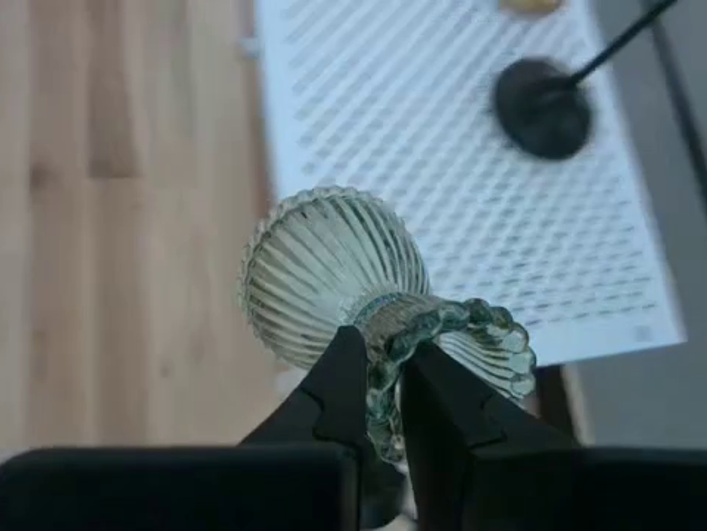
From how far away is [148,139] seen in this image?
1.282 feet

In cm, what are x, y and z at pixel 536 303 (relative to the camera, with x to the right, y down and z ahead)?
(10.1, 2.1, 26.8)

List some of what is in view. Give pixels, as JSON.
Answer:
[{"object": "ribbed grey-green glass holder", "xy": [335, 273]}]

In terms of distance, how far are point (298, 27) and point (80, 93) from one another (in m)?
0.225

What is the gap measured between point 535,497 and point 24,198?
419mm

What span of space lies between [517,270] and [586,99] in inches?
4.53

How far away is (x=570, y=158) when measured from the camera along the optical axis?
0.974ft

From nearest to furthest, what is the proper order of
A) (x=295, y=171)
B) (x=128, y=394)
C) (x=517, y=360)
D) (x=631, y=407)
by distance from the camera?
(x=517, y=360), (x=295, y=171), (x=128, y=394), (x=631, y=407)

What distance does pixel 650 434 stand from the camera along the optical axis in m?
1.434

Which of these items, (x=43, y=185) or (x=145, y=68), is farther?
(x=145, y=68)

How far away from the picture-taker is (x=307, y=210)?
140 millimetres

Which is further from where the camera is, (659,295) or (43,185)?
(43,185)

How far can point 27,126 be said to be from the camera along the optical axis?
1.210 ft

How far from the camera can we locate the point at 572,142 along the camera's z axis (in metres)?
0.287

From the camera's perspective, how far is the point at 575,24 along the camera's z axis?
32.6 cm

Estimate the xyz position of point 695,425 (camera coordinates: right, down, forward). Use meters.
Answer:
(1.048, 0.490, 1.481)

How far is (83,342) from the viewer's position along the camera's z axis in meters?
0.342

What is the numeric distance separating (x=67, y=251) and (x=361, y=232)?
12.10 inches
